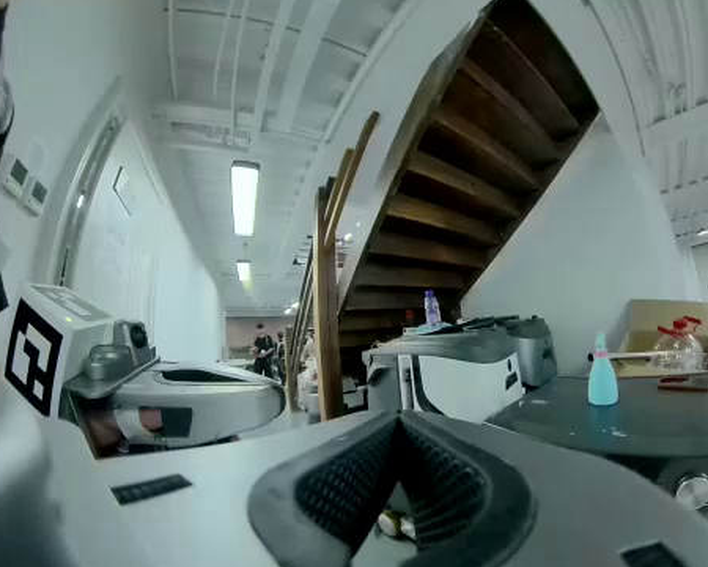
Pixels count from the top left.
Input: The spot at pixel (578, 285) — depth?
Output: 124 centimetres
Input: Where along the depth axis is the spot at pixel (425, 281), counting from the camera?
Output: 195 centimetres
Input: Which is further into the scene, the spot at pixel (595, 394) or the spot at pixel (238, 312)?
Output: The spot at pixel (238, 312)
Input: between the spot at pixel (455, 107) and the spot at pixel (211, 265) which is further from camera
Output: The spot at pixel (211, 265)
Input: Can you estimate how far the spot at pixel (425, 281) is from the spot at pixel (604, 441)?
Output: 175 centimetres
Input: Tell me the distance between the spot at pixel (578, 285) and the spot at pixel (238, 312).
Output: 614 centimetres
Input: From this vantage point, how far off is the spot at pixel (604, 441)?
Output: 24 centimetres
